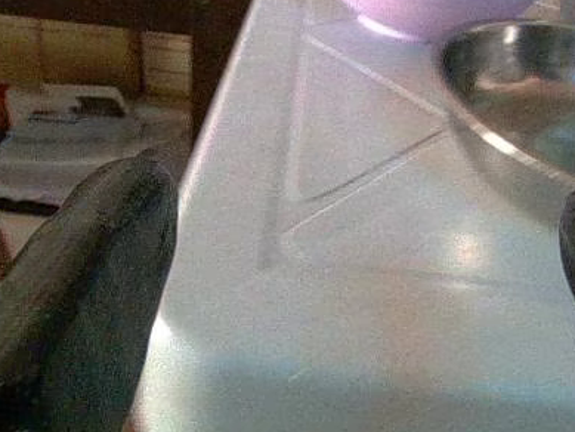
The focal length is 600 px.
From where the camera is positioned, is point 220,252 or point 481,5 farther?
point 481,5

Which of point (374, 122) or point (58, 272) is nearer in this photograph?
point (58, 272)

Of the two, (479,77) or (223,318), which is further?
(479,77)

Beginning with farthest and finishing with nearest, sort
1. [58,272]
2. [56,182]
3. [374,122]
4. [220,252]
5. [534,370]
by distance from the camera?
[56,182], [374,122], [220,252], [534,370], [58,272]

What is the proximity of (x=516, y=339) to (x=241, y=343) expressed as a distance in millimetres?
68

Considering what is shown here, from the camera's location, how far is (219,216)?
0.588ft

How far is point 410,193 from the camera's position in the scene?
0.198m

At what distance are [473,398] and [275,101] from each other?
146 mm

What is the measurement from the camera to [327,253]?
170 mm

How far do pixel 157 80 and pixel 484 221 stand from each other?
3.137 ft

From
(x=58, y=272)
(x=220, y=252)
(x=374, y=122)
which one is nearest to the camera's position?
(x=58, y=272)

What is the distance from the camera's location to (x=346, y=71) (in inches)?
10.72

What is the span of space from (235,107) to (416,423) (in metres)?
0.140

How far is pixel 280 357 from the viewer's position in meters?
0.141

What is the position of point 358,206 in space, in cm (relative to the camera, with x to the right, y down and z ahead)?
(2.3, -0.3, 18.9)

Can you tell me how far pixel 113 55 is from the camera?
1.013m

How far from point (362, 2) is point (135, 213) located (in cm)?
24.6

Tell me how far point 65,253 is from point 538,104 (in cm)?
22.6

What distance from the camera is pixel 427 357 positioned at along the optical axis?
143 millimetres

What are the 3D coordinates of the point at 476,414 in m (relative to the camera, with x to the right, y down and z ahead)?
(0.044, 0.046, 0.140)

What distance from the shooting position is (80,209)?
80 mm

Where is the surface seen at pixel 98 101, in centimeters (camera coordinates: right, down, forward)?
(-31.7, -19.4, 101.7)

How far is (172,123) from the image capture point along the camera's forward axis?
3.395ft
